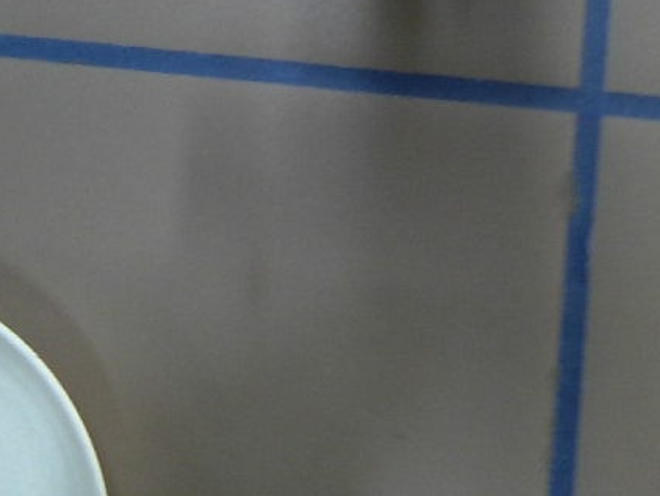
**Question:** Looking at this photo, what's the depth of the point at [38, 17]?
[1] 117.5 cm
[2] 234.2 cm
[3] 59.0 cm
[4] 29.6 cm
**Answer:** 4

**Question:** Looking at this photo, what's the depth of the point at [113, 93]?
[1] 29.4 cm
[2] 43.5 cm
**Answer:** 1

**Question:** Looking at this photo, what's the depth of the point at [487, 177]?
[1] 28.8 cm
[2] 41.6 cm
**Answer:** 1

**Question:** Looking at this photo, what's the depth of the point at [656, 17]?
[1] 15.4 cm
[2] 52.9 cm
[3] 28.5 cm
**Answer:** 3

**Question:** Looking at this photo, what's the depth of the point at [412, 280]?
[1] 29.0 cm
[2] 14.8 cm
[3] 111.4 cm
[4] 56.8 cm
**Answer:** 1

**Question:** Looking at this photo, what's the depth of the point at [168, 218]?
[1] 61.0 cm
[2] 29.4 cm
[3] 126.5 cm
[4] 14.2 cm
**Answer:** 2

